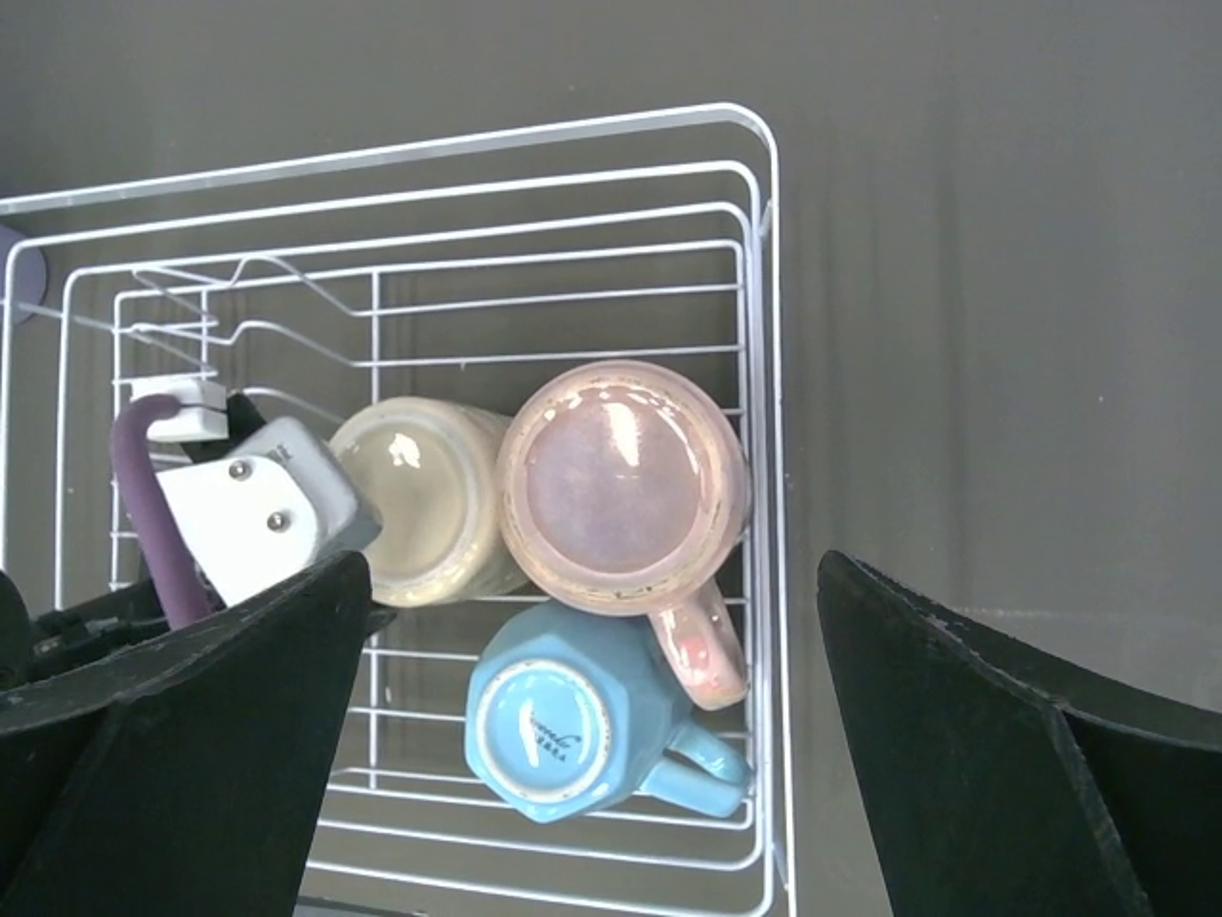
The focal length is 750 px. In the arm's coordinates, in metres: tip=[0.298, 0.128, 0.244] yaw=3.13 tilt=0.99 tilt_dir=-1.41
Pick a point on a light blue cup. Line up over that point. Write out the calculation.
Light blue cup: at (579, 707)
Spot straight below the gripper: (668, 554)
Error right in the picture ≈ -0.030 m
Error up in the picture ≈ -0.050 m
Picture right, in the arm's axes = (cos(yaw), sin(yaw)) = (cos(3.13), sin(3.13)) = (-1.000, 0.012)
Picture up, in the arm's axes = (-sin(yaw), cos(yaw)) = (-0.012, -1.000)
Move = error right × picture right + error up × picture up = -0.030 × (-1.000, 0.012) + (-0.050) × (-0.012, -1.000) = (0.031, 0.050) m
Target = tip + move = (0.298, 0.128) + (0.031, 0.050) = (0.329, 0.178) m
Distance to move = √(0.031² + 0.050²) = 0.059 m
Lined up to begin with (within 0.02 m)? 0.059 ≥ 0.02, so no
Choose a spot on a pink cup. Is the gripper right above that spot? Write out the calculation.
Pink cup: at (625, 482)
Spot straight below the gripper: (668, 554)
Error right in the picture ≈ -0.013 m
Error up in the picture ≈ 0.023 m
Picture right, in the arm's axes = (cos(yaw), sin(yaw)) = (cos(3.13), sin(3.13)) = (-1.000, 0.012)
Picture up, in the arm's axes = (-sin(yaw), cos(yaw)) = (-0.012, -1.000)
Move = error right × picture right + error up × picture up = -0.013 × (-1.000, 0.012) + 0.023 × (-0.012, -1.000) = (0.013, -0.023) m
Target = tip + move = (0.298, 0.128) + (0.013, -0.023) = (0.311, 0.105) m
Distance to move = √(0.013² + (-0.023)²) = 0.026 m
Lined up (within 0.02 m)? 0.026 ≥ 0.02, so no
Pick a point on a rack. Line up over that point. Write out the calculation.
Rack: at (464, 291)
Spot straight below the gripper: (668, 554)
Error right in the picture ≈ -0.132 m
Error up in the picture ≈ 0.135 m
Picture right, in the arm's axes = (cos(yaw), sin(yaw)) = (cos(3.13), sin(3.13)) = (-1.000, 0.012)
Picture up, in the arm's axes = (-sin(yaw), cos(yaw)) = (-0.012, -1.000)
Move = error right × picture right + error up × picture up = -0.132 × (-1.000, 0.012) + 0.135 × (-0.012, -1.000) = (0.130, -0.137) m
Target = tip + move = (0.298, 0.128) + (0.130, -0.137) = (0.428, -0.009) m
Distance to move = √(0.130² + (-0.137)²) = 0.189 m
Lined up to begin with (within 0.02 m)? 0.189 ≥ 0.02, so no
